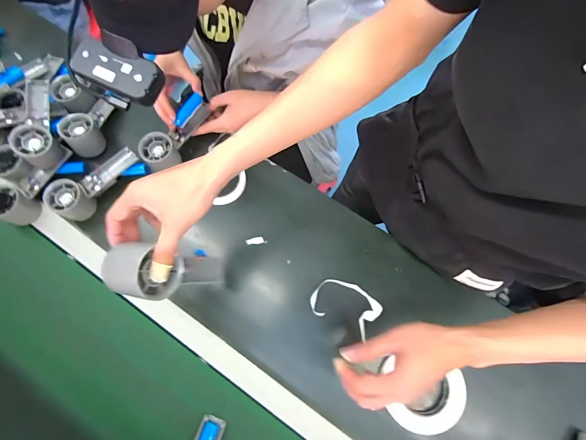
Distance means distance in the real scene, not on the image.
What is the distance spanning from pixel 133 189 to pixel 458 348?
0.362 meters

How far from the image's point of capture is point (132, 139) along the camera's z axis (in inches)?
24.37

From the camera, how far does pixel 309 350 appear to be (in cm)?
51.4

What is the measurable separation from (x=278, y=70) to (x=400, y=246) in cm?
36.2

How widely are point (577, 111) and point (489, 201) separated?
0.458ft

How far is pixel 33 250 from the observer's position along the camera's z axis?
614 millimetres

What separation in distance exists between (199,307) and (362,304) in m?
0.266

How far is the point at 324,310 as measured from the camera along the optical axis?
0.516 meters

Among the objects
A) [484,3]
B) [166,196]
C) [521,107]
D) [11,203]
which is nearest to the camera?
[484,3]

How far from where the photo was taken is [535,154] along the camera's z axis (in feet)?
0.804

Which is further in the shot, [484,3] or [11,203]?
[11,203]

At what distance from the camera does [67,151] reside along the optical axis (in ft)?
1.847

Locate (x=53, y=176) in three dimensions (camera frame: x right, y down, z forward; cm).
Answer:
(-42.6, -7.8, 56.3)

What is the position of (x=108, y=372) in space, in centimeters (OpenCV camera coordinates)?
(-32.5, 27.0, 55.8)

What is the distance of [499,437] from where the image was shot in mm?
482

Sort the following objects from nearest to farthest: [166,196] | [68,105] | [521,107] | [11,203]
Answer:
[521,107], [166,196], [11,203], [68,105]

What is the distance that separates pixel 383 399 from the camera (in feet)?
1.085

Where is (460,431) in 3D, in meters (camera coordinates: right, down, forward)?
(0.257, 0.324, 0.486)

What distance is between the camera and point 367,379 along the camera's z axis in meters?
0.335

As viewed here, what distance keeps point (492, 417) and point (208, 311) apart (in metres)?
0.478

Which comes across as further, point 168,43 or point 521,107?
point 168,43

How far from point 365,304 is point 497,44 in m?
0.394

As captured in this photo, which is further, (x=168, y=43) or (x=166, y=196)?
(x=168, y=43)
